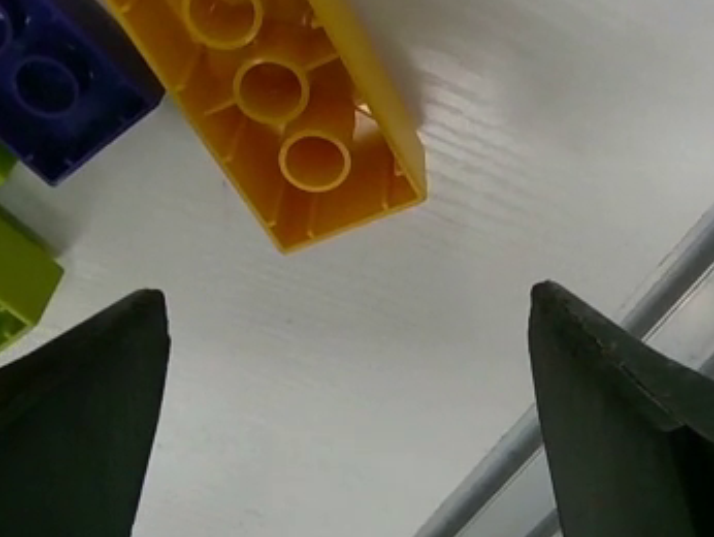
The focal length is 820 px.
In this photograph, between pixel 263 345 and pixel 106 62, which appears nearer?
pixel 106 62

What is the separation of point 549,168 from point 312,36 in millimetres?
62

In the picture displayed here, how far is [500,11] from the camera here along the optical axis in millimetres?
150

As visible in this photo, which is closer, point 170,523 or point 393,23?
point 393,23

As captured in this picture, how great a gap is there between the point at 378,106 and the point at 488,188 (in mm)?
45

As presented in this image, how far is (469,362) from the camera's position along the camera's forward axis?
0.211 m

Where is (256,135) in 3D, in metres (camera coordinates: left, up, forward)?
(0.019, 0.025, 0.153)

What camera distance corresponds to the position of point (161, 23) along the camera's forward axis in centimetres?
13.6

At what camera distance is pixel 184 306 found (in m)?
0.203

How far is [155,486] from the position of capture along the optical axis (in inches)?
9.89

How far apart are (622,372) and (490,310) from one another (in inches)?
3.91

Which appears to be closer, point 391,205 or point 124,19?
point 124,19

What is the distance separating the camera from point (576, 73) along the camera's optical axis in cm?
15.8

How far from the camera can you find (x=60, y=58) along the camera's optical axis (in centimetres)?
14.8

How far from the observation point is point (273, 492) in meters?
0.251

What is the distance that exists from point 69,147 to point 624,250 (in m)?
0.122

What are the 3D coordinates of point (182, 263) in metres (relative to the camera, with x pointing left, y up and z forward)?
(0.041, 0.001, 0.194)

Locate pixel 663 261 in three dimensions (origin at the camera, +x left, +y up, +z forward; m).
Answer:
(-0.071, 0.002, 0.187)

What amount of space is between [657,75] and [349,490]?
151mm

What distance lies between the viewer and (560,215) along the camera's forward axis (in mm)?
180

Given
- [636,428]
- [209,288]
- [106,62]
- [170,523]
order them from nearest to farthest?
[636,428] → [106,62] → [209,288] → [170,523]

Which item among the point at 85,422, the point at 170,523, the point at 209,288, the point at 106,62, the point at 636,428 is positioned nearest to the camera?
the point at 636,428

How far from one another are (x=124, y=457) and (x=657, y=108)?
119mm
